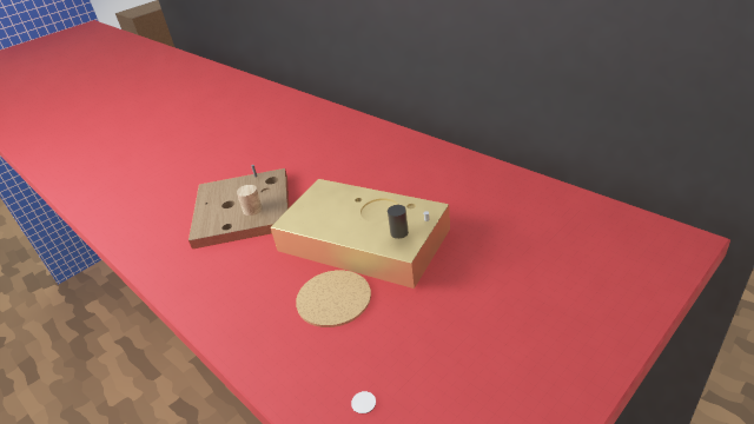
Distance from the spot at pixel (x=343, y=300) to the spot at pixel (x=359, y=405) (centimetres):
14.0
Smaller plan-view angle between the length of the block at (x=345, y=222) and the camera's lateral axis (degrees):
27
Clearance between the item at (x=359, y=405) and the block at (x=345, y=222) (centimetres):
14.7
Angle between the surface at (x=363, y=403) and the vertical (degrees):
90
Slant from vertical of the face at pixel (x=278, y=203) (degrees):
90
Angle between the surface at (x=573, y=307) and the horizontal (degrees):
0
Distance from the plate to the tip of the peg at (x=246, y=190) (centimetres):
3.4
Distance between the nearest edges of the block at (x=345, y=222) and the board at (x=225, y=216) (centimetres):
0.9
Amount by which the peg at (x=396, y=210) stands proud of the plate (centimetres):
3.5
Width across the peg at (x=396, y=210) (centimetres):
2.2
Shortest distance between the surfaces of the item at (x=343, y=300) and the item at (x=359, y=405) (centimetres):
9.2
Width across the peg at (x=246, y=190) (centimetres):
2.8
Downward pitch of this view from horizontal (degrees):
37
